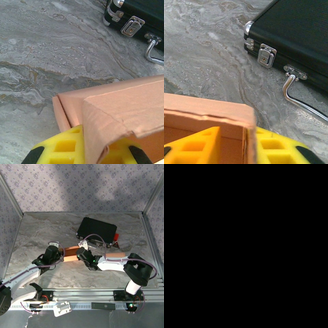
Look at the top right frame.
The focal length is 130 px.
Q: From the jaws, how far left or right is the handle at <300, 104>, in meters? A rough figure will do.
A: right by 0.10 meters
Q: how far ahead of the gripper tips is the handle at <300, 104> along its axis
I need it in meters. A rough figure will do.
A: roughly 0.09 meters
